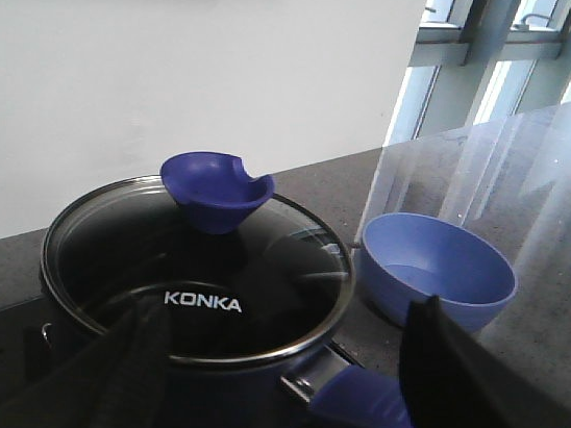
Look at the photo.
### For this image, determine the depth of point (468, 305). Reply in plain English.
From the lens, point (468, 305) is about 16.9in away.

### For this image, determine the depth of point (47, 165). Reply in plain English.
From the lens, point (47, 165) is about 19.2in away.

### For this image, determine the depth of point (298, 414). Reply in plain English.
From the lens, point (298, 414) is about 10.7in away.

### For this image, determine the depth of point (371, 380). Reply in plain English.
From the lens, point (371, 380) is about 9.4in away.

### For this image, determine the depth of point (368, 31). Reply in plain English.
From the lens, point (368, 31) is about 28.3in away.

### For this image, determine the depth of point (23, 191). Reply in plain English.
From the lens, point (23, 191) is about 19.1in away.

